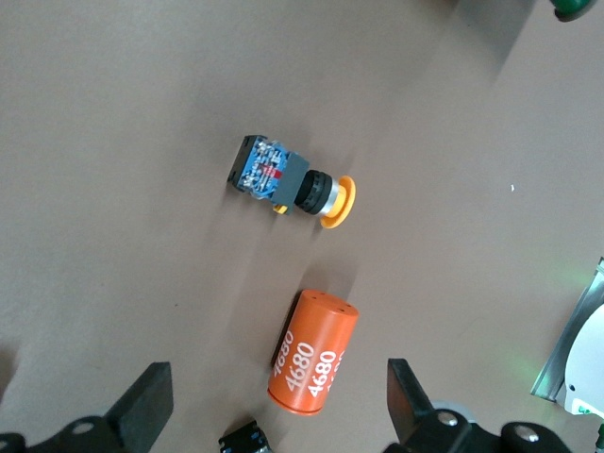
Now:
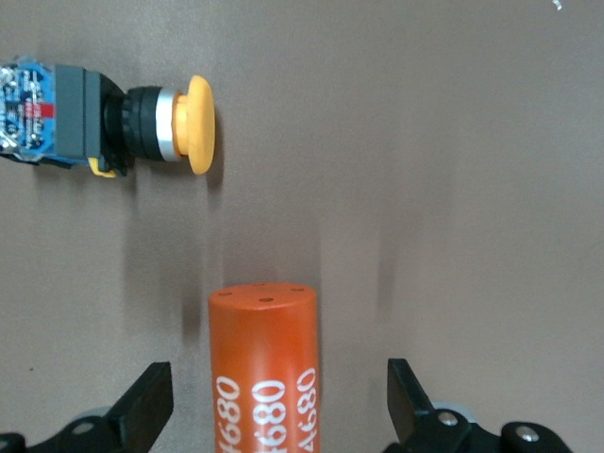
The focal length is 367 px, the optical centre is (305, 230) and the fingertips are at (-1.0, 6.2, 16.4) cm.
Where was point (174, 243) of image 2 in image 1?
[282, 254]
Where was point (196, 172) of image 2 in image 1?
[327, 227]
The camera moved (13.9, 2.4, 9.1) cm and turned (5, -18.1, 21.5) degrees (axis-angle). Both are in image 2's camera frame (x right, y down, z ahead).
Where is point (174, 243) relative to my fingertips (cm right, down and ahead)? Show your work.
In image 1: (282, 254)
Lens distortion: small
Corrected for the turn = (282, 254) rotated by (-5, 18.1, -21.5) degrees = (415, 272)
Disparity in x = 415 − 174 = 241 px
Pixels from centre = 415 − 305 = 110 px
Depth = (focal length × move right − pixels from centre × move ahead) ÷ disparity = (367 × 13.9 − 110 × 9.1) ÷ 241 = (5101.3 − 1001) ÷ 241 = 4100.3 ÷ 241 = 17.0 cm
Right of the camera = (x − centre x) × depth ÷ focal length = (174 − 305) × 17.0 ÷ 367 = -6.1 cm
Down from the camera = (y − centre y) × depth ÷ focal length = (243 − 230) × 17.0 ÷ 367 = 0.6 cm
Offset = (right, down, depth) − fingertips = (-6.1, 0.6, 17.0) − (-1.0, 6.2, 16.4) = (-5.1, -5.6, 0.6) cm
Between the fingers? no
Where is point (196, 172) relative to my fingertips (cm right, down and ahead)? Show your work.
In image 1: (327, 227)
Lens distortion: small
Corrected for the turn = (327, 227) rotated by (-5, 18.1, -21.5) degrees = (450, 228)
Disparity in x = 450 − 196 = 254 px
Pixels from centre = 450 − 305 = 145 px
Depth = (focal length × move right − pixels from centre × move ahead) ÷ disparity = (367 × 13.9 − 145 × 9.1) ÷ 254 = (5101.3 − 1319.5) ÷ 254 = 3781.8 ÷ 254 = 14.9 cm
Right of the camera = (x − centre x) × depth ÷ focal length = (196 − 305) × 14.9 ÷ 367 = -4.4 cm
Down from the camera = (y − centre y) × depth ÷ focal length = (172 − 230) × 14.9 ÷ 367 = -2.4 cm
Offset = (right, down, depth) − fingertips = (-4.4, -2.4, 14.9) − (-1.0, 6.2, 16.4) = (-3.4, -8.6, -1.5) cm
Between the fingers? no
